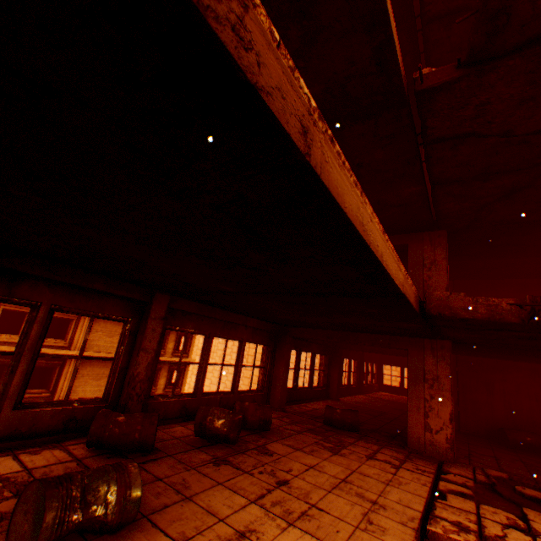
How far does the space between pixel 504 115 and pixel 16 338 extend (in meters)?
22.9

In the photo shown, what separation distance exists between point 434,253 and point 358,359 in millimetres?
11344

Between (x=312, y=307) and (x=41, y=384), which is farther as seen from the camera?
(x=41, y=384)

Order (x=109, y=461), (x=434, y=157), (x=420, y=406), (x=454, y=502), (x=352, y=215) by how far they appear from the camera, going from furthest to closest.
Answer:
(x=420, y=406), (x=434, y=157), (x=454, y=502), (x=109, y=461), (x=352, y=215)

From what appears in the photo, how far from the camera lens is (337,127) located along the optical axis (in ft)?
15.4

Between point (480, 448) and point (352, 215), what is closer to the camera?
point (352, 215)

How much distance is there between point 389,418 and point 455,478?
17.8 feet

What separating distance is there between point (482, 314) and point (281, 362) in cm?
638

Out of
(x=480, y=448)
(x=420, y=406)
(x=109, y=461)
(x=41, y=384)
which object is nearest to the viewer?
(x=109, y=461)

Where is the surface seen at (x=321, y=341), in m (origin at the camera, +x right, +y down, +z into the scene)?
(2.32, 3.24, 12.27)

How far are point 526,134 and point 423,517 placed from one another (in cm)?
597

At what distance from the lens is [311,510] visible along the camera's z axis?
3346mm

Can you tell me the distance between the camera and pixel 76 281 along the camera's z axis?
4.50 meters

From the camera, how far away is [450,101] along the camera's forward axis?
13.0ft

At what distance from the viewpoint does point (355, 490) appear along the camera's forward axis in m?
4.02

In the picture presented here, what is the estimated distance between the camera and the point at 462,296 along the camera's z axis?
392 centimetres

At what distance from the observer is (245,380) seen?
50.8 metres

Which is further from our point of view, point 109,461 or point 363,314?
point 363,314

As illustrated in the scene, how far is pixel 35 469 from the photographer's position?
332cm

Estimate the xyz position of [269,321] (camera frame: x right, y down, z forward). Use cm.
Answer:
(-4, 164, 870)

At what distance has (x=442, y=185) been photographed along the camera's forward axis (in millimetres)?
5773

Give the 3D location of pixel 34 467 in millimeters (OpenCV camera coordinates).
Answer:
(-2948, 2452, 3375)

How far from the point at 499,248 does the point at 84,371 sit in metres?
23.8
